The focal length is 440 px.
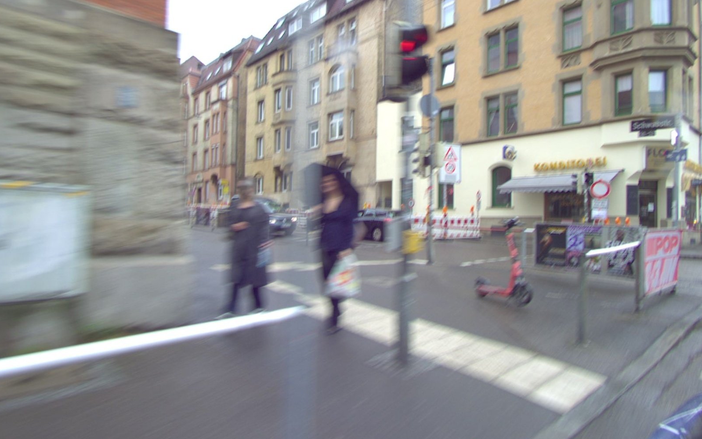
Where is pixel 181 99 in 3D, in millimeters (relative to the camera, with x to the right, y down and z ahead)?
(-1931, -1310, 4829)

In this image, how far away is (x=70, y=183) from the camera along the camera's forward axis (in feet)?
13.5

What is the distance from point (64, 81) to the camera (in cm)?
407

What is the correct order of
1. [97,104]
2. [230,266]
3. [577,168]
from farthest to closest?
[577,168] > [230,266] > [97,104]

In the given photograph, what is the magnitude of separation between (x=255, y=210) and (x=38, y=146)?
2.25 m

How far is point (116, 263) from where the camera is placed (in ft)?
14.1

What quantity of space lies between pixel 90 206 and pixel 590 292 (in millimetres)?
7607

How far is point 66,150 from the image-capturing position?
411 centimetres

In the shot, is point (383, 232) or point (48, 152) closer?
point (48, 152)

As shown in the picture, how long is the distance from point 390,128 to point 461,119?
5.38 metres

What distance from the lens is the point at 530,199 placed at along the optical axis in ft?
73.7

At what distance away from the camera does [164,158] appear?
60.7m

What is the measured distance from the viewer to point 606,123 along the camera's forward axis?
65.1 feet

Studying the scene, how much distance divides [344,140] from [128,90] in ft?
89.2

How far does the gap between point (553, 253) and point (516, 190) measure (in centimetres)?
1459

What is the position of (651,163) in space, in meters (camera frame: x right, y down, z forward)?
(12.42, -2.24, 18.87)

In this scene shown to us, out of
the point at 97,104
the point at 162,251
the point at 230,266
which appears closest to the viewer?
the point at 97,104

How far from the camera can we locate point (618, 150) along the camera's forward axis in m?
19.6

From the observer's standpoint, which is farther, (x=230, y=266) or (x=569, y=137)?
(x=569, y=137)

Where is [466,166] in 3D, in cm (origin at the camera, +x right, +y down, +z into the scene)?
(649, -287, 2511)

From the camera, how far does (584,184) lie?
61.3 feet

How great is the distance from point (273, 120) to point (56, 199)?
35756 millimetres

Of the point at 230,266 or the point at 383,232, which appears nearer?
the point at 230,266
